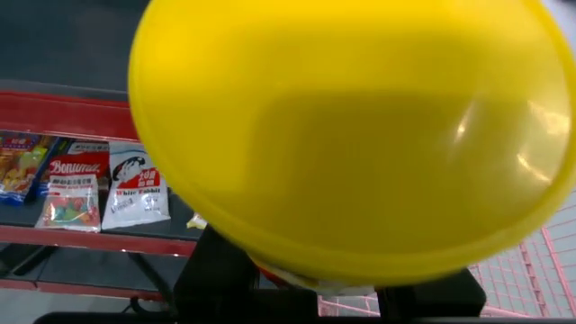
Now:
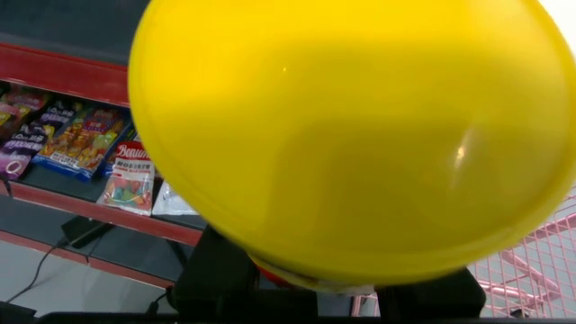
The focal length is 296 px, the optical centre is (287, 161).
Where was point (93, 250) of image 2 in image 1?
[40, 274]
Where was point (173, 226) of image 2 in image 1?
[127, 238]
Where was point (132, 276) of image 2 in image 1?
[91, 293]
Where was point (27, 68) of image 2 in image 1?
out of view
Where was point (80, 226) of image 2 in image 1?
[19, 253]
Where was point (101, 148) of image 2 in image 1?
[30, 167]
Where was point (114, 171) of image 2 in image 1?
[51, 190]
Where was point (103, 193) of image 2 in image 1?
[41, 215]
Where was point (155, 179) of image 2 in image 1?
[99, 193]
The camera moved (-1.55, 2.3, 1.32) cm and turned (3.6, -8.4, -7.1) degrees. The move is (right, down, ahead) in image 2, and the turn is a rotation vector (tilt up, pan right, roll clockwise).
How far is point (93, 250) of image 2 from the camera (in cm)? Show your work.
Match in image 1: (40, 274)
Lens distortion: small
Corrected for the turn = (40, 274) rotated by (-3.6, 8.4, 7.1) degrees = (90, 256)
Parallax in y = 256 - 250 = 6 px, too small to triangulate
Depth ≈ 99.3 cm
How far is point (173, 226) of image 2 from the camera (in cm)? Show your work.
Match in image 1: (127, 238)
Lens distortion: small
Corrected for the turn = (127, 238) rotated by (-3.6, 8.4, 7.1) degrees = (168, 235)
Parallax in y = 235 - 226 = 9 px, too small to triangulate
Depth ≈ 63.4 cm
